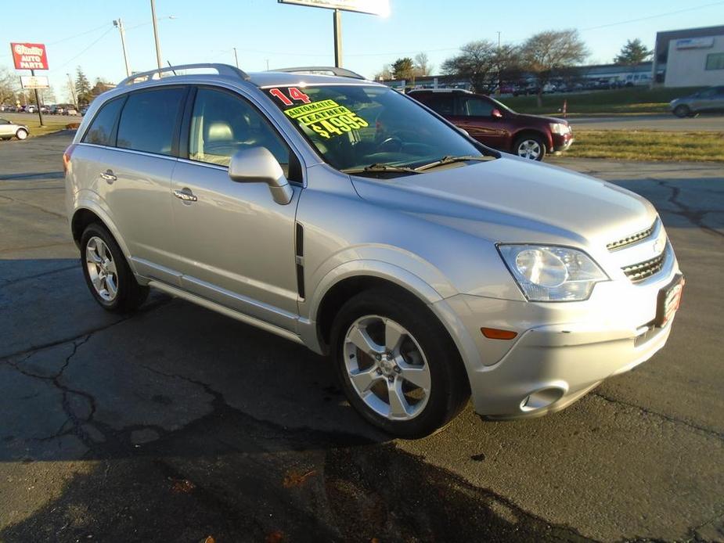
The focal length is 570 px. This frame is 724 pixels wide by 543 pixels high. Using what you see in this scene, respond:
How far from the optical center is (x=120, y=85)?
4.73m

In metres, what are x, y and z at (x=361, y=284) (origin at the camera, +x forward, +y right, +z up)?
(2.94, 0.00, -0.07)

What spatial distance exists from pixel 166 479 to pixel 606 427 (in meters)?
2.25

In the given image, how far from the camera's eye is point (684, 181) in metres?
10.2

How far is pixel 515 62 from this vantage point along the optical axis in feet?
201

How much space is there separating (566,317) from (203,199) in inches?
90.3

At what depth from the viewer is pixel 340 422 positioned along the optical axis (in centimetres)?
317

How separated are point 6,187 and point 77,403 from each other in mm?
11408

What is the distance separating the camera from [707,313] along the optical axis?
446cm

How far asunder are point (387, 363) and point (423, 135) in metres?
1.73

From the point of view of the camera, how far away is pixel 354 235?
9.28 ft

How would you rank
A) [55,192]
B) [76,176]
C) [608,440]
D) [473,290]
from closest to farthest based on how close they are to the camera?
[473,290] < [608,440] < [76,176] < [55,192]

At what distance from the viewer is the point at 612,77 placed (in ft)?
244

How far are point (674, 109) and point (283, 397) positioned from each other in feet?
113

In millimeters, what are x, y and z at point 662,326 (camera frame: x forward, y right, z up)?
(2768, 1466, -269)

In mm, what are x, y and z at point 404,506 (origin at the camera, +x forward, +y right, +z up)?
(2469, 184, -1023)

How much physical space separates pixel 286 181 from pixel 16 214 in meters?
8.28

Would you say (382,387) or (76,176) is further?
(76,176)

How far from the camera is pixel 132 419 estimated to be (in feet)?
10.6

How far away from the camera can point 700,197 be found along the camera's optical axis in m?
8.83

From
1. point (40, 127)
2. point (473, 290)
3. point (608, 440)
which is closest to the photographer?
point (473, 290)

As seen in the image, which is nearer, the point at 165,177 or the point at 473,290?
the point at 473,290
